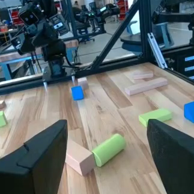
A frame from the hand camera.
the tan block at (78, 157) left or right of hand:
left
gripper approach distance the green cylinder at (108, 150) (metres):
0.17
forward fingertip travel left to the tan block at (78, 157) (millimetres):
158
